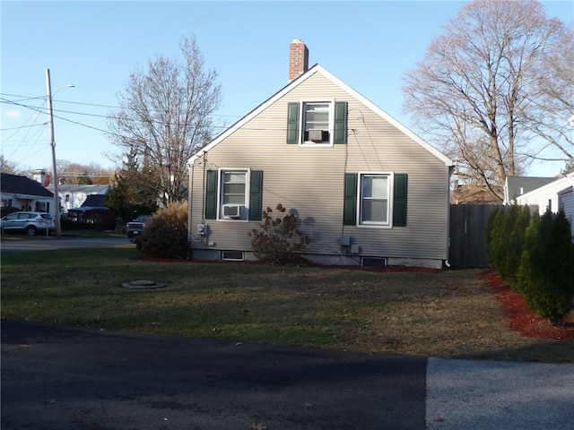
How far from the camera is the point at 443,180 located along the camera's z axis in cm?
1823

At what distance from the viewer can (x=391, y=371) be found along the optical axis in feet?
24.1

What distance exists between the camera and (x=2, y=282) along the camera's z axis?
517 inches

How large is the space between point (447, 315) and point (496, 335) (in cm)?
147

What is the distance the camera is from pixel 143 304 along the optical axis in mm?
11133

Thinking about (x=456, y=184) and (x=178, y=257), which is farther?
(x=456, y=184)

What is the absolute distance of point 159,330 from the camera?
9.40 m

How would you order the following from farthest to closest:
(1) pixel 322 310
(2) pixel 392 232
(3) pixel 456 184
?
1. (3) pixel 456 184
2. (2) pixel 392 232
3. (1) pixel 322 310

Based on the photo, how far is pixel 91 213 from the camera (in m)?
49.9

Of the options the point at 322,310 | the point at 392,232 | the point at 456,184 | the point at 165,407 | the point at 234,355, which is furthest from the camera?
the point at 456,184

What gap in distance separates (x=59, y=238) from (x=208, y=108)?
43.3 feet

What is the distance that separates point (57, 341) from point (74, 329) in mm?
877

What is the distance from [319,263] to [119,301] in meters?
8.72

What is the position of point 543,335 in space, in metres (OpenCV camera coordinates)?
(3.85, 1.81, 9.25)

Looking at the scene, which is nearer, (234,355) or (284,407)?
(284,407)

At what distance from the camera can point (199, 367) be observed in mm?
7352

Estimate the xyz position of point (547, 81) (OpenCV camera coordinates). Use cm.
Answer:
(1367, -699, 3238)

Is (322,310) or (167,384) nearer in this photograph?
(167,384)

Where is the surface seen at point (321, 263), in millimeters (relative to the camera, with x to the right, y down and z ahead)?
(1064, 1506, 19000)

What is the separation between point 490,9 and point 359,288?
92.7ft

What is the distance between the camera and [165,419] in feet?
18.3

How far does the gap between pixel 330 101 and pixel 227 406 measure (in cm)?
1411

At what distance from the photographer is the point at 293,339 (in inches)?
352
